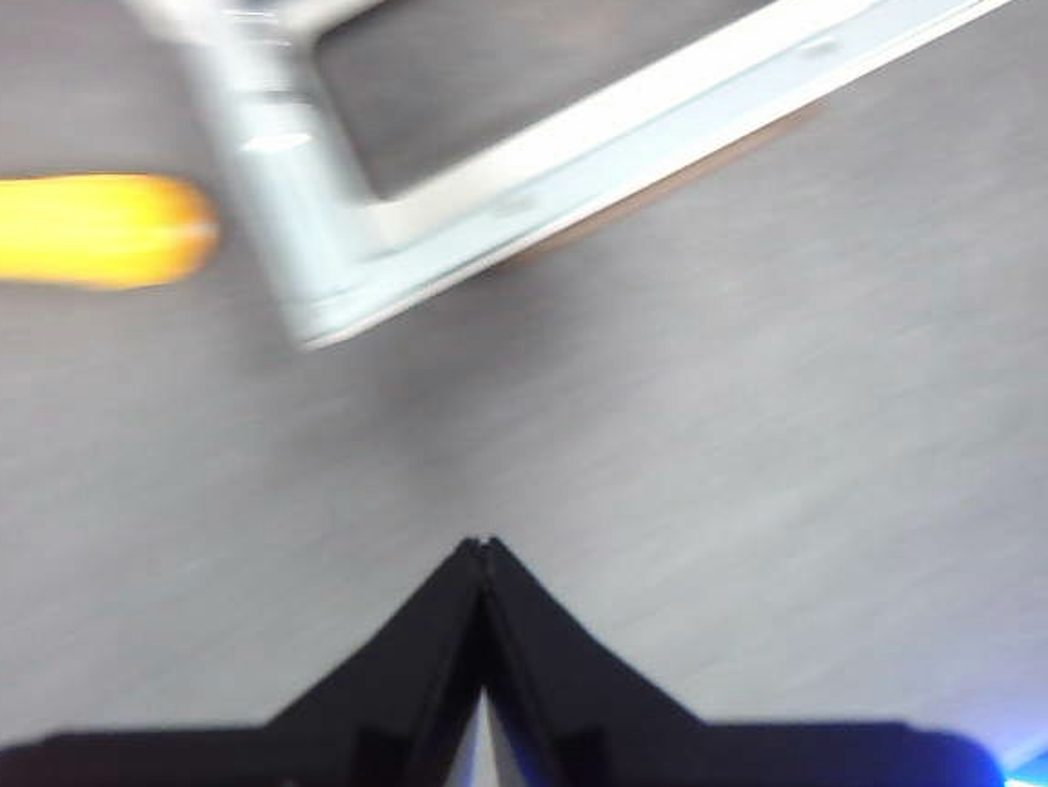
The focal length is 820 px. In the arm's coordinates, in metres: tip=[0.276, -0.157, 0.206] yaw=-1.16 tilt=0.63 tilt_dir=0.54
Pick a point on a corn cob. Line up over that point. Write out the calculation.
Corn cob: pixel (49, 231)
Where the gripper would land: (531, 613)
Offset right in the image: about -0.188 m
Offset up in the image: about 0.147 m
Image right, in the arm's axes = (cos(yaw), sin(yaw)) = (cos(-1.16), sin(-1.16)) = (0.399, -0.917)
Image up, in the arm's axes = (-sin(yaw), cos(yaw)) = (0.917, 0.399)
Move = offset right * image right + offset up * image up = -0.188 * (0.399, -0.917) + 0.147 * (0.917, 0.399) = (0.060, 0.231) m
Goal = tip + move = (0.276, -0.157) + (0.060, 0.231) = (0.336, 0.074) m
Length of the move = sqrt(0.060^2 + 0.231^2) = 0.239 m
Lined up to begin with (within 0.02 m)? 0.239 >= 0.02, so no
